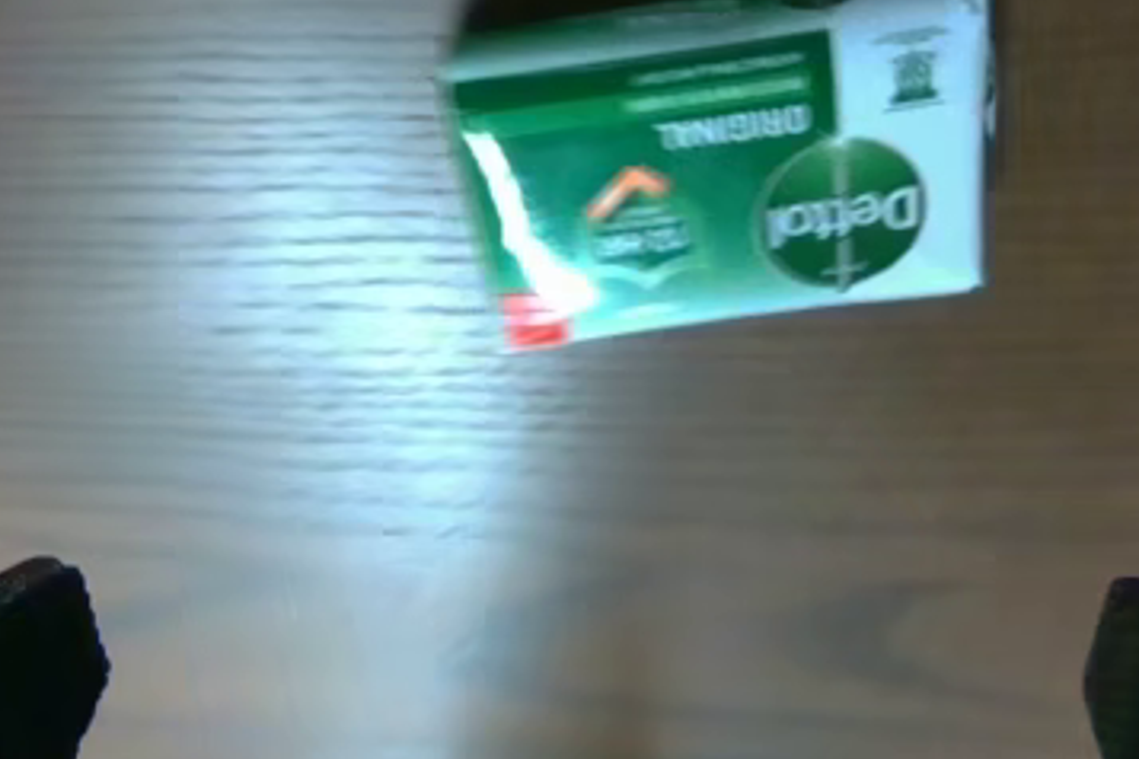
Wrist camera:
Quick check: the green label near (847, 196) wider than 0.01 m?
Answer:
Yes.
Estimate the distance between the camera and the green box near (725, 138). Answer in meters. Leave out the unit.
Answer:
0.168
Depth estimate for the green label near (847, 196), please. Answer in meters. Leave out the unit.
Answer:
0.173
